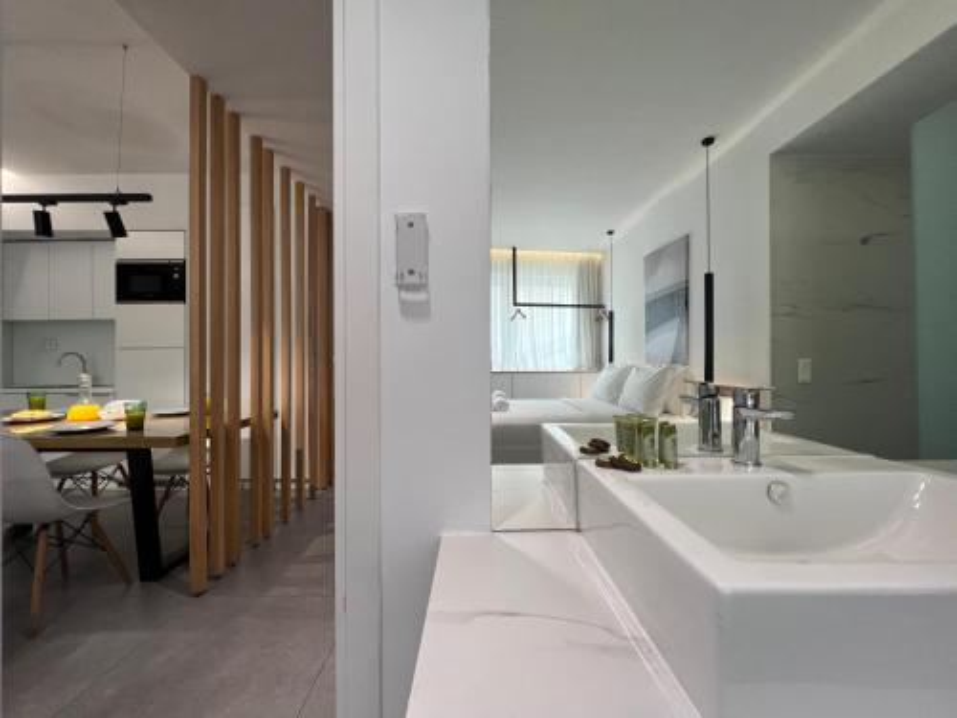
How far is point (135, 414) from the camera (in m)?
2.480
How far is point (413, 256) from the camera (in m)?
0.938
